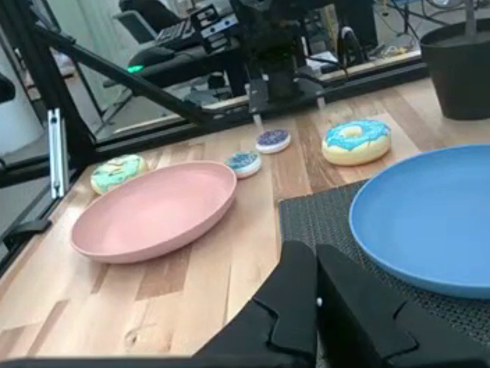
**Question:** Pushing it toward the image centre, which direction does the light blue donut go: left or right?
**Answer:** left

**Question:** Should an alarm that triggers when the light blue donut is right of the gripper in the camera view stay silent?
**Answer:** no

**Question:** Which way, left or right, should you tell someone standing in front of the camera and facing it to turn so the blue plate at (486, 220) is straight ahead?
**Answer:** left

